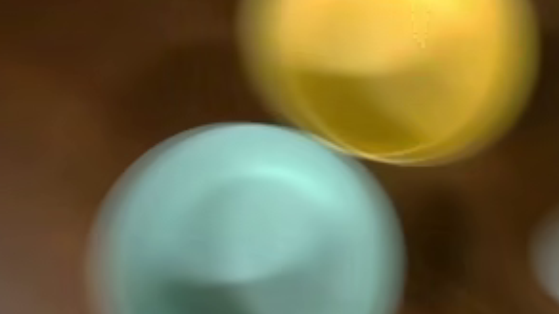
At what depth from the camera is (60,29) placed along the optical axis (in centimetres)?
33.9

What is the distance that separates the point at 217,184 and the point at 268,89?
0.183 ft

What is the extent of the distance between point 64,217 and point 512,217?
0.226 metres

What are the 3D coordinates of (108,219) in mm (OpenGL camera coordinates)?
(-81, -31, -323)

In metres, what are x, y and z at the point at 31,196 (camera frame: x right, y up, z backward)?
(-0.116, -0.020, -0.326)

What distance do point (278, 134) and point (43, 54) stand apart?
0.124 metres

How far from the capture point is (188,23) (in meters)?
0.338

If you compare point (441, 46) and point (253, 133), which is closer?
point (253, 133)

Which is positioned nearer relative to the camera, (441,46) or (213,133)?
(213,133)

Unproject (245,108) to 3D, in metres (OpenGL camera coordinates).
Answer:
(-0.015, 0.024, -0.330)

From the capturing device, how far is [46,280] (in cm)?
31.9

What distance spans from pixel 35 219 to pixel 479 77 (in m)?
0.226

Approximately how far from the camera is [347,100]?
327mm

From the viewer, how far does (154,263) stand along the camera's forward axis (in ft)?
1.022

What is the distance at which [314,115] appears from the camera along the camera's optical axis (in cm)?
31.6

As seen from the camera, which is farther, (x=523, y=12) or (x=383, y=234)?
(x=523, y=12)

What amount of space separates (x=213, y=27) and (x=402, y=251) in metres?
0.150

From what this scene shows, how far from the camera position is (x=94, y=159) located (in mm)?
328

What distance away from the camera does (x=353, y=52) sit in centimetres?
33.1

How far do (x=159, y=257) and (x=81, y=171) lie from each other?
0.057 m

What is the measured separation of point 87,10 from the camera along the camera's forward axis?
34.0cm
